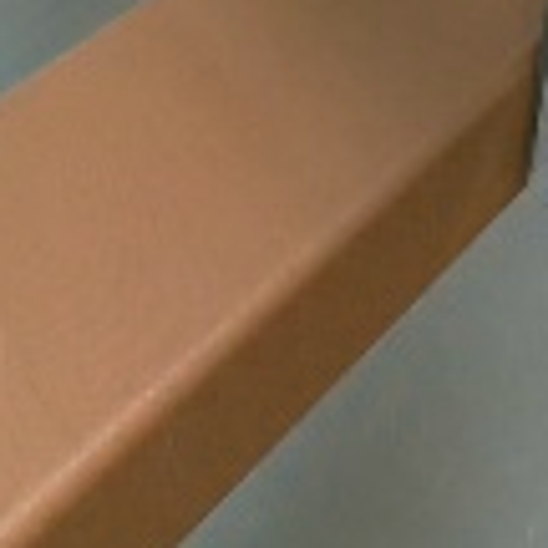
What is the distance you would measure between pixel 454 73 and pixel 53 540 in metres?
0.073

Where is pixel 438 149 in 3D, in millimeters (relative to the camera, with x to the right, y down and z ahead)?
(24, -14, 115)

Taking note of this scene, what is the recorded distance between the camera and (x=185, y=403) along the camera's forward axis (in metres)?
0.103

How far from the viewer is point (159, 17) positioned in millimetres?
131

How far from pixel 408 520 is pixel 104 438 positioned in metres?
0.208

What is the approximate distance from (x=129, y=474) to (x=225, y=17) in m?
0.057

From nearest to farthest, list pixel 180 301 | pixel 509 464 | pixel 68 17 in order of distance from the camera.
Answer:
1. pixel 180 301
2. pixel 68 17
3. pixel 509 464

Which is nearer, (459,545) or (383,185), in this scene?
(383,185)

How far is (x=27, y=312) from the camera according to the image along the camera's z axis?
0.108 m

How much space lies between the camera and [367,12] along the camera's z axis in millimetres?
127

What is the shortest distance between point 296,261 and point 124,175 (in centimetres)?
2.7

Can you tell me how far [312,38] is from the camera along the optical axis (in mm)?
125

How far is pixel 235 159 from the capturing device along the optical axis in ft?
0.381

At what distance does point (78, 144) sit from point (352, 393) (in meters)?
0.206

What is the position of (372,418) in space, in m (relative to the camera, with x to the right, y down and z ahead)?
(0.038, 0.041, 0.306)

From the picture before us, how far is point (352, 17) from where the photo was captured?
0.126 m

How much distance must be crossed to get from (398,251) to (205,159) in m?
0.030

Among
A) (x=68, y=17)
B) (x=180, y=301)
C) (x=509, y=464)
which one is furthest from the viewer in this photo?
(x=509, y=464)

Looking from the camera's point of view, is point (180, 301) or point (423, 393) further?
point (423, 393)

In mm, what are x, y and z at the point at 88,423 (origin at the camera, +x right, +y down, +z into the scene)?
(-21, 13, 100)

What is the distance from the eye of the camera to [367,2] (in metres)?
0.128

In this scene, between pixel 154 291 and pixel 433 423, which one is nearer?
pixel 154 291

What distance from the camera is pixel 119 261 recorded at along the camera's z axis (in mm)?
110
